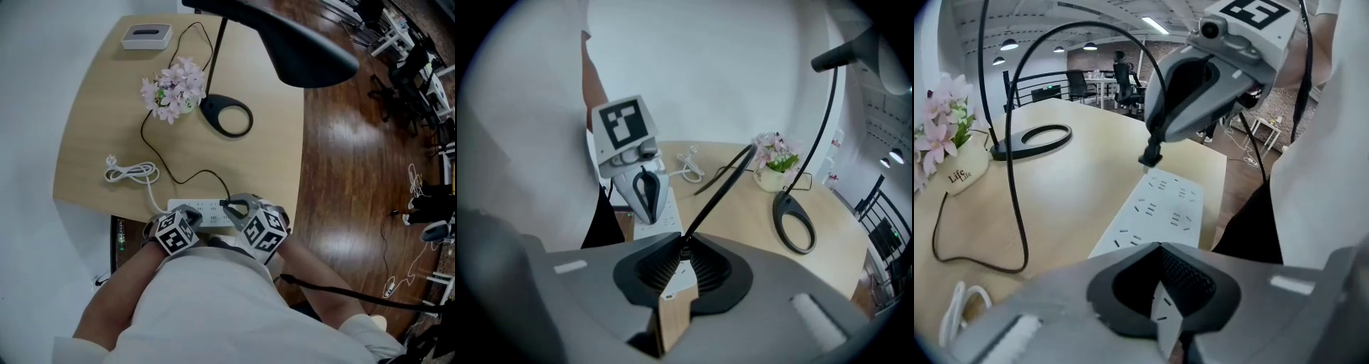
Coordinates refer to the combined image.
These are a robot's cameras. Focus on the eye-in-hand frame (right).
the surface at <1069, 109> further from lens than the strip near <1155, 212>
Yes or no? Yes
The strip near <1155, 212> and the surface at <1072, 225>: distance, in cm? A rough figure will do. 10
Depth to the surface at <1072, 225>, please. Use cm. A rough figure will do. 14
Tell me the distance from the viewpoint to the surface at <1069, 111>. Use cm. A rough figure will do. 44
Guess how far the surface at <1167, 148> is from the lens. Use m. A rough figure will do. 0.30
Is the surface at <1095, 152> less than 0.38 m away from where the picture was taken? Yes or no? Yes
